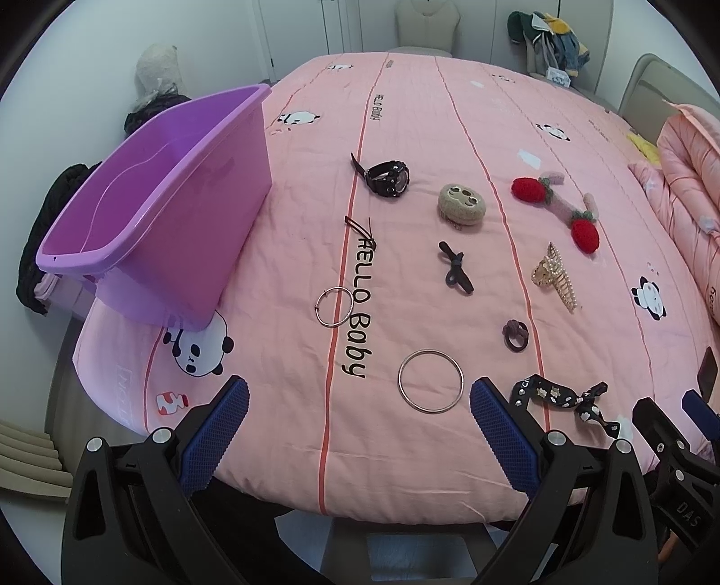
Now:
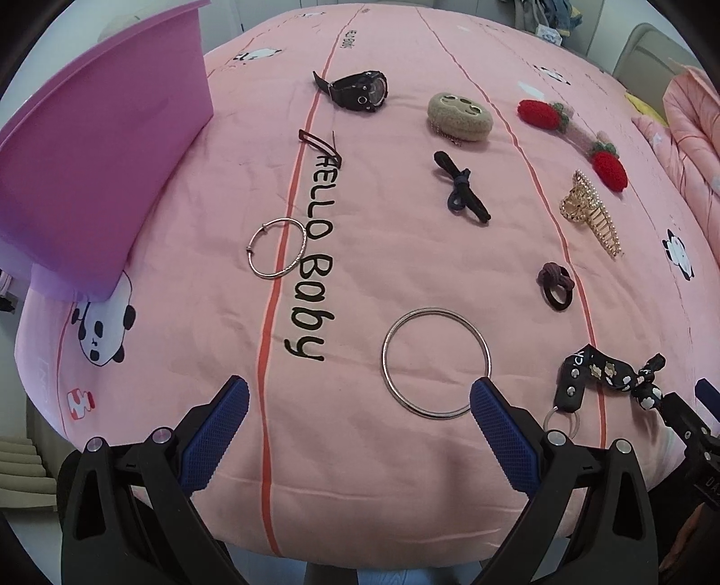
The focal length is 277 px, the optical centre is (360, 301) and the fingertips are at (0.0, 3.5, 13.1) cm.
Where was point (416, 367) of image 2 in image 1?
[418, 383]
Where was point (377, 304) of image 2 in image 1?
[396, 346]
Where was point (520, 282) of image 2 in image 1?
[488, 334]
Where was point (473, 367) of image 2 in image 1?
[452, 385]
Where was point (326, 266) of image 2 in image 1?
[366, 321]
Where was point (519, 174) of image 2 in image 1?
[502, 251]
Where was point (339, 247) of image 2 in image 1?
[374, 309]
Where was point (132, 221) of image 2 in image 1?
[224, 276]
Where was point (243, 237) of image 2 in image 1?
[311, 299]
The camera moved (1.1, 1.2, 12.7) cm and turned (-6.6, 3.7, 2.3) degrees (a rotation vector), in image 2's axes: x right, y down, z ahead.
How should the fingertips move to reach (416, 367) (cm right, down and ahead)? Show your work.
Match in image 1: (418, 383)
Lens distortion: too large to triangulate
Estimated depth ≈ 16.4 cm
Right of the camera ≈ 3.4 cm
Down from the camera ≈ 4.1 cm
From the fingertips = (right, down, depth) - fingertips = (3.4, 4.1, 16.4) - (0.0, 3.5, 13.1) = (3.4, 0.6, 3.3) cm
Between the fingers? no
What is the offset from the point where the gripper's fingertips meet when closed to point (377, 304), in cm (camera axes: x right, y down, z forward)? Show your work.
Match in image 1: (396, 346)
Lens distortion: small
Corrected for the turn = (396, 346) rotated by (6.6, -3.7, -2.3) degrees = (379, 312)
Shift in y = 312 - 304 = 8 px, too small to triangulate
Estimated depth ≈ 18.2 cm
Right of the camera = (x - centre x) * depth / focal length = (377 - 360) * 18.2 / 277 = 1.1 cm
Down from the camera = (y - centre y) * depth / focal length = (304 - 301) * 18.2 / 277 = 0.2 cm
From the fingertips = (right, down, depth) - fingertips = (1.1, 0.2, 18.2) - (0.0, 3.5, 13.1) = (1.1, -3.3, 5.1) cm
Between the fingers? no
